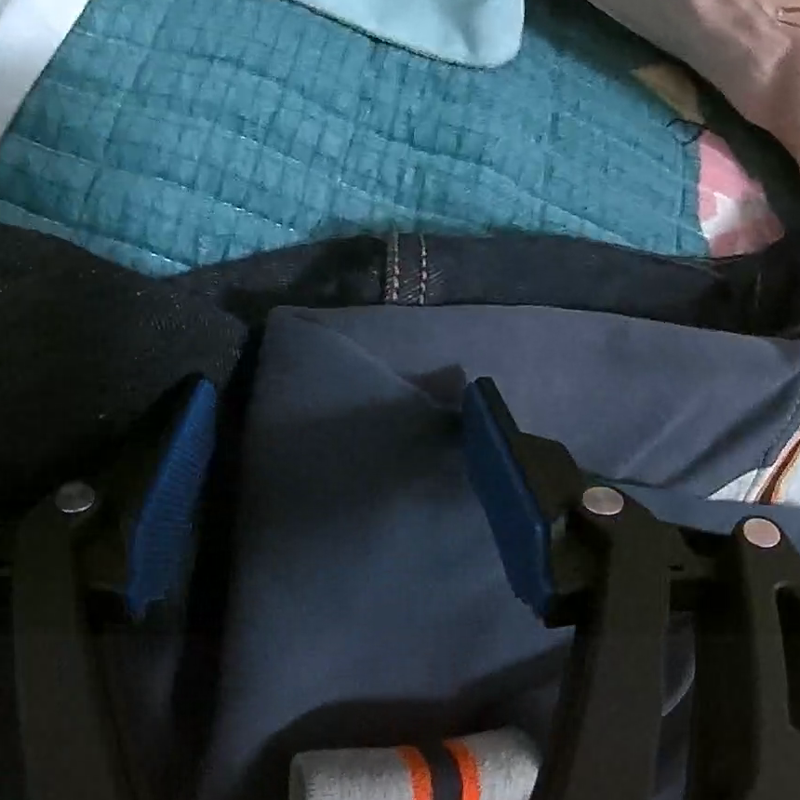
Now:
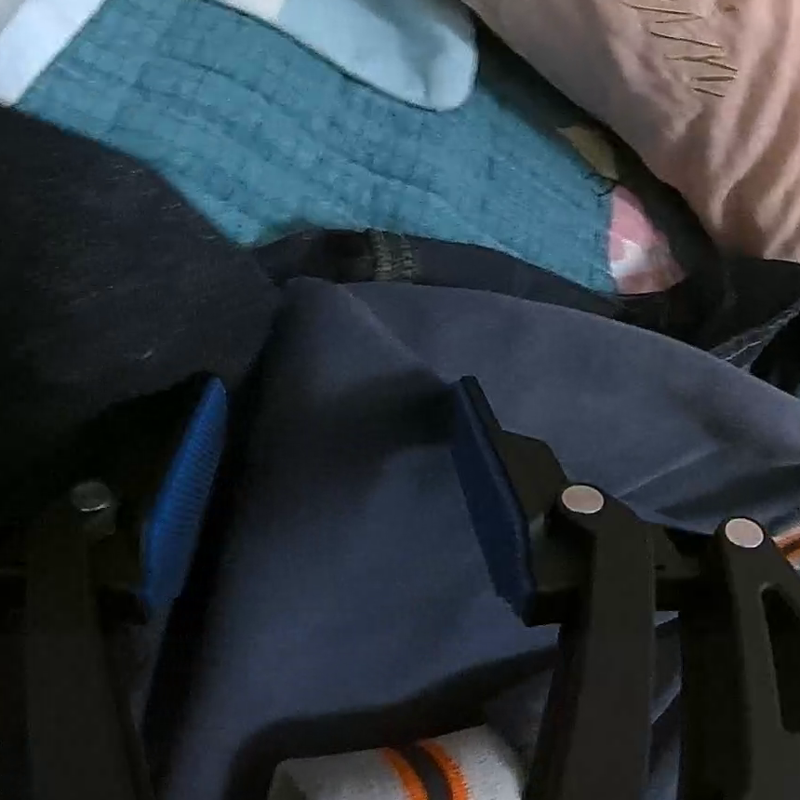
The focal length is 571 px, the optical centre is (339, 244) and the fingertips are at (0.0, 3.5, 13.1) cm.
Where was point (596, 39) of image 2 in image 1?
out of view
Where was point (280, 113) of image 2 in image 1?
[298, 97]
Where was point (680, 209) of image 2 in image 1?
[775, 153]
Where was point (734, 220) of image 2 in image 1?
out of view
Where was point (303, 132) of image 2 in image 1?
[329, 113]
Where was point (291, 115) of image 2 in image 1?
[312, 97]
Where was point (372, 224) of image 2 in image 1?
[416, 211]
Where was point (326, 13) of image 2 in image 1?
out of view
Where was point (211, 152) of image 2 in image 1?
[219, 155]
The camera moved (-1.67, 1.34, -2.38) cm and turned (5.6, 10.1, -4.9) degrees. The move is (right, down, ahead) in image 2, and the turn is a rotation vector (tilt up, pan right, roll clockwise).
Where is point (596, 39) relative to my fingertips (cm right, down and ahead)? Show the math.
In image 1: out of view, so can't triangulate
Estimated depth ≈ 16.3 cm
Right of the camera ≈ 8.3 cm
Down from the camera ≈ -6.6 cm
Offset = (right, down, depth) - fingertips = (8.3, -6.6, 16.3) - (0.0, 3.5, 13.1) = (8.3, -10.1, 3.2) cm
Would the fingertips close on that exact spot? no
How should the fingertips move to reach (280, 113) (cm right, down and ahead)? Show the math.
In image 1: (298, 97)
Lens distortion: small
Without the rotation = (298, 97) rotated by (-5.6, -10.1, 4.9) degrees = (207, 145)
Disparity in x = 207 - 280 = -73 px
Pixels from centre = 207 - 339 = -132 px
Depth = (focal length · move right - pixels from centre · move ahead) / disparity = (571 · (-1.67) - (-132) · (-2.38)) / (-73) = (-953.57 - 314.16) / (-73) = -1267.73 / (-73) = 17.4 cm
Right of the camera = (x - centre x) · depth / focal length = (280 - 339) · 17.4 / 571 = -1.8 cm
Down from the camera = (y - centre y) · depth / focal length = (113 - 244) · 17.4 / 571 = -4.0 cm
Offset = (right, down, depth) - fingertips = (-1.8, -4.0, 17.4) - (0.0, 3.5, 13.1) = (-1.8, -7.5, 4.3) cm
Would the fingertips close on that exact spot? no
